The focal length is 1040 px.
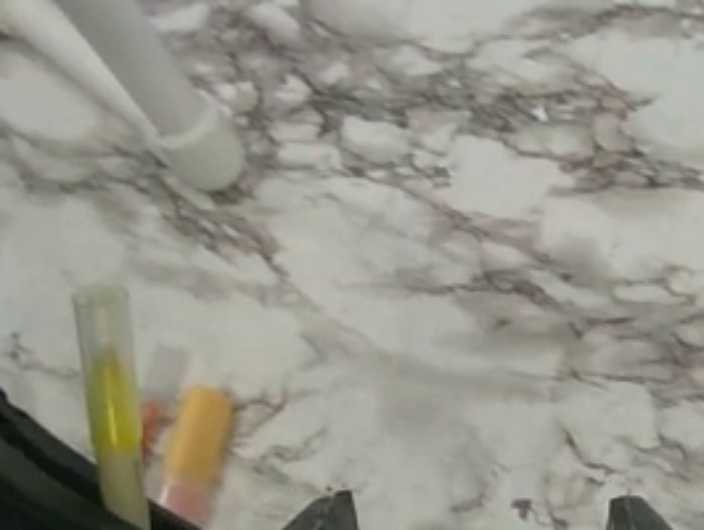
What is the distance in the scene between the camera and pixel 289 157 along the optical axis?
0.538 m

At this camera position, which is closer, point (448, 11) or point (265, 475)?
point (265, 475)

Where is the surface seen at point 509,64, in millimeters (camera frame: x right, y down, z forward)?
(79, -99, 528)

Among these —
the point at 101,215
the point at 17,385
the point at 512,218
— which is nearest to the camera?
the point at 512,218

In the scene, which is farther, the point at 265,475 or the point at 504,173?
the point at 504,173

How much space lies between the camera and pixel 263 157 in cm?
54.3

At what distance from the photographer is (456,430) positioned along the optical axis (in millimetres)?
444

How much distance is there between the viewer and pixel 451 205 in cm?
49.9

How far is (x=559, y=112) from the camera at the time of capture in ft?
1.661

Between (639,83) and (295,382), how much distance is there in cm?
21.8

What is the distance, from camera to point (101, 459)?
0.880 feet

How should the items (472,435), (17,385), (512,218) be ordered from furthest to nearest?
1. (17,385)
2. (512,218)
3. (472,435)

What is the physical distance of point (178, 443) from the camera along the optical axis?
458 millimetres

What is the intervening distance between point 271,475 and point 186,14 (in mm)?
273

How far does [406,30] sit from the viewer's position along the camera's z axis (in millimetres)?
557

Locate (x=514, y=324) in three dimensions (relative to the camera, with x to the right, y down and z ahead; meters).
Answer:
(0.073, 0.026, 0.460)

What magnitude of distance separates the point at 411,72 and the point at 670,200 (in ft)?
0.499

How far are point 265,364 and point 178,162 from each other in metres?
0.103

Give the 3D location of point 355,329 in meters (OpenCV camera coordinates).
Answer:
(0.003, 0.030, 0.482)

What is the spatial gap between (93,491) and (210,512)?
193 millimetres

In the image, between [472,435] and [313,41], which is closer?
[472,435]

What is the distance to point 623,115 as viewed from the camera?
0.496 meters

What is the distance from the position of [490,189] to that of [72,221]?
0.214 meters
